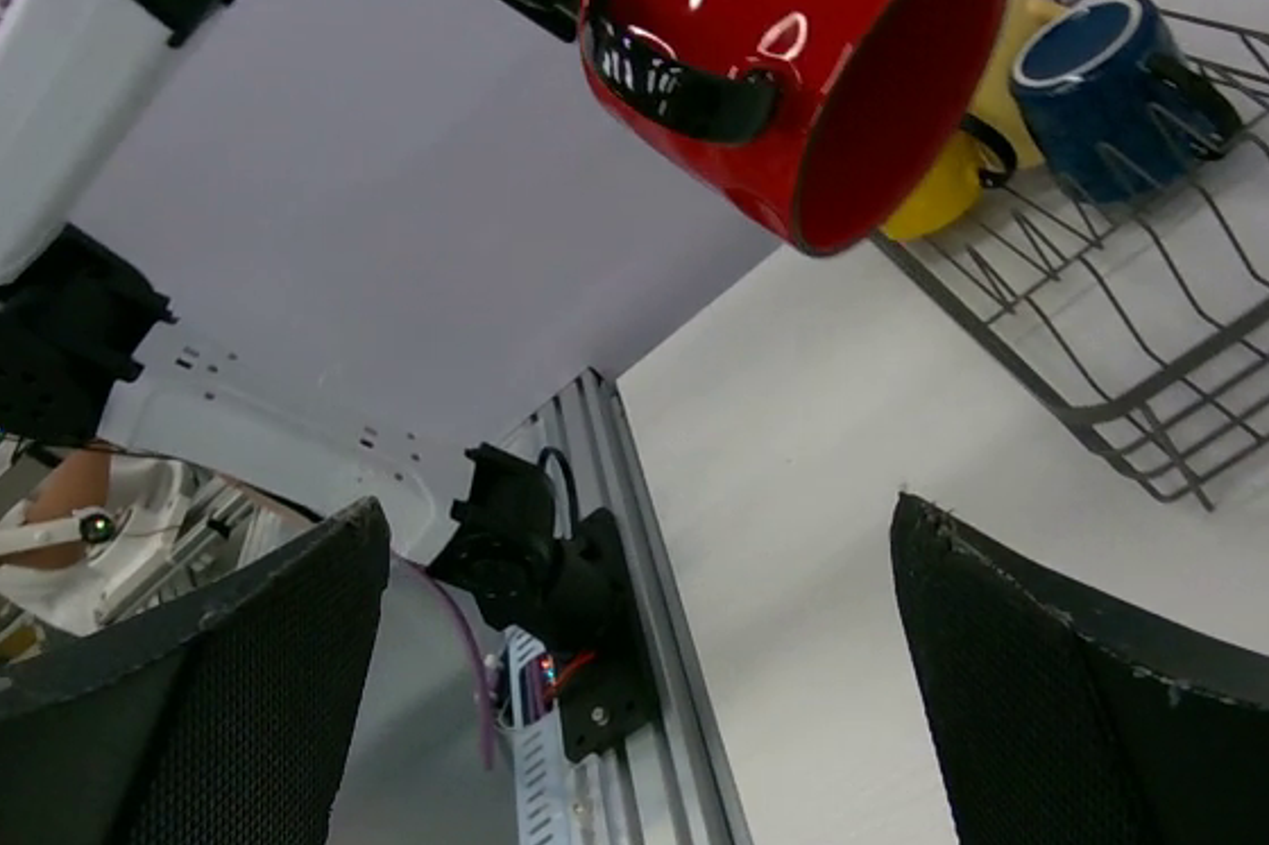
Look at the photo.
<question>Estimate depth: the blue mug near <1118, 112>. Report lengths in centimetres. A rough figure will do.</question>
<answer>47 cm</answer>
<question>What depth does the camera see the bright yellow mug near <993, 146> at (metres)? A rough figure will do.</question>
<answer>0.57 m</answer>
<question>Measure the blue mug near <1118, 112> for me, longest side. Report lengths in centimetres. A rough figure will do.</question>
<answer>11 cm</answer>
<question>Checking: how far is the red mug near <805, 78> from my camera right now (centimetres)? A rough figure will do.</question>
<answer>19 cm</answer>
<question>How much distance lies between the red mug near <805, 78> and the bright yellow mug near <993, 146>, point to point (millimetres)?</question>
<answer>435 mm</answer>
